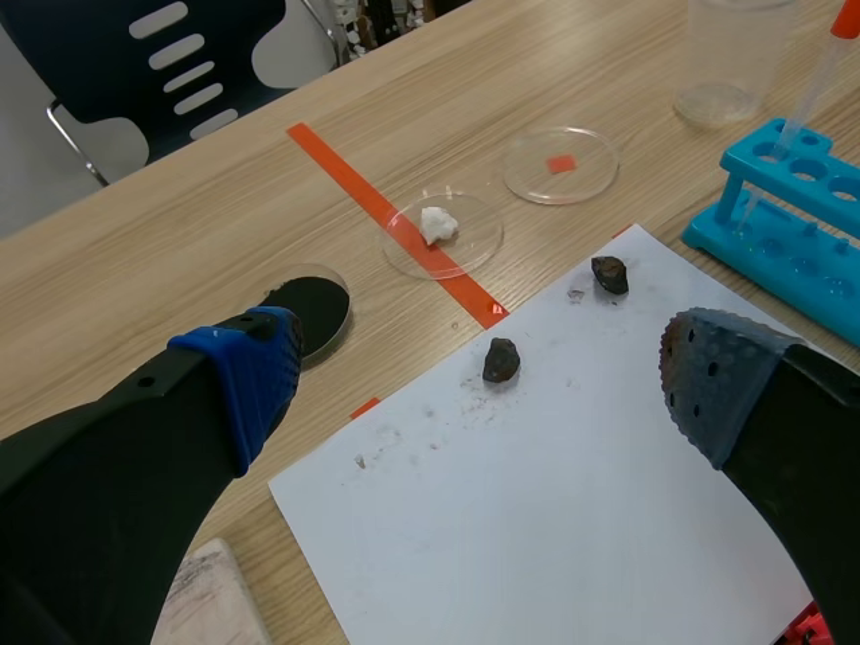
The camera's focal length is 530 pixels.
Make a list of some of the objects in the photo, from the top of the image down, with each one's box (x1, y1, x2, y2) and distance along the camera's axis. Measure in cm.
- black chair: [0, 0, 292, 185]; 97.4 cm
- clear plastic cup: [675, 0, 797, 126]; 37.2 cm
- blue test tube rack: [683, 120, 860, 345]; 30.9 cm
- clear petri dish: [504, 126, 619, 204]; 42.2 cm
- red plastic object: [547, 155, 576, 175]; 42.2 cm
- clear petri dish: [382, 191, 504, 281]; 39.1 cm
- white chunk: [419, 207, 458, 246]; 38.6 cm
- white paper sheet: [270, 227, 810, 645]; 27.8 cm
- dark rock: [591, 257, 629, 296]; 32.8 cm
- petri dish with black powder: [261, 265, 351, 368]; 37.6 cm
- dark rock: [482, 339, 520, 383]; 30.6 cm

